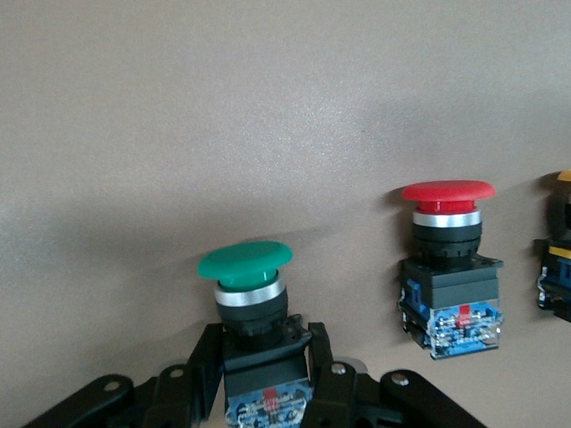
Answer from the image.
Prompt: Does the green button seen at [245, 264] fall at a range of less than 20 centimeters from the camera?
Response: Yes

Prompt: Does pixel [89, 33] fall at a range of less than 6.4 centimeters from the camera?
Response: No

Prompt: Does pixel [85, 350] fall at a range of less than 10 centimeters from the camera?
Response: No

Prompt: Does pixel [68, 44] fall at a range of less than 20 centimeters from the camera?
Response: Yes

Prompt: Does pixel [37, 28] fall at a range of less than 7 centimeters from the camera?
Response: No

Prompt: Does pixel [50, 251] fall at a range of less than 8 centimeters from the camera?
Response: No

